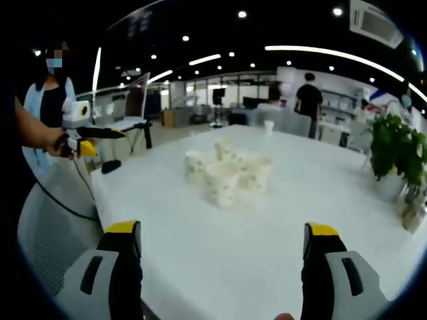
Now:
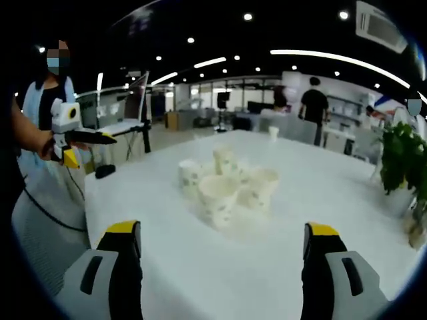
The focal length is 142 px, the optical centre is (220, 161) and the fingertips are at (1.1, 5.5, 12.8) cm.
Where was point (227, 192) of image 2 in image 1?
[230, 172]
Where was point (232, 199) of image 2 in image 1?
[234, 180]
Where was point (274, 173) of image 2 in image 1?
[270, 160]
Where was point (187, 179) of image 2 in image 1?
[193, 166]
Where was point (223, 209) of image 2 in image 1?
[227, 188]
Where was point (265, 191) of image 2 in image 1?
[262, 175]
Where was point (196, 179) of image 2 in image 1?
[201, 165]
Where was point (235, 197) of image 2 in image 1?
[236, 179]
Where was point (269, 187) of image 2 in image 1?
[266, 171]
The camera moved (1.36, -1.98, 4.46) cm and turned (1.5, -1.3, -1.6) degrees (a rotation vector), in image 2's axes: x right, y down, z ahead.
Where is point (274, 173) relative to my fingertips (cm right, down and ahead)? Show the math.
In image 1: (270, 160)
Lens distortion: small
Without the rotation = (270, 160) rotated by (-1.5, 1.3, 1.6) degrees = (274, 165)
Shift in y = 165 - 173 = -8 px, too small to triangulate
Depth by eye ≈ 30.5 cm
Right of the camera ≈ 12.2 cm
Down from the camera ≈ 2.6 cm
From the fingertips = (right, down, depth) - fingertips = (12.2, 2.6, 30.5) - (1.1, 5.5, 12.8) = (11.1, -2.9, 17.7) cm
Between the fingers? no
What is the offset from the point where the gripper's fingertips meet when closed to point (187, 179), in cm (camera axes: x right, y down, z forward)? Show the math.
In image 1: (193, 166)
Lens distortion: small
Without the rotation = (193, 166) rotated by (-1.5, 1.3, 1.6) degrees = (196, 169)
Shift in y = 169 - 179 = -10 px
Pixels from centre = 169 - 161 = 8 px
Depth = (focal length · move down - pixels from centre · move ahead) / shift = (142 · (-1.98) - 8 · 4.46) / (-10) = (-281.16 - 35.68) / (-10) = -316.84 / (-10) = 31.7 cm
Right of the camera ≈ -7.6 cm
Down from the camera ≈ 4.0 cm
From the fingertips = (right, down, depth) - fingertips = (-7.6, 4.0, 31.7) - (1.1, 5.5, 12.8) = (-8.7, -1.5, 18.9) cm
Between the fingers? no
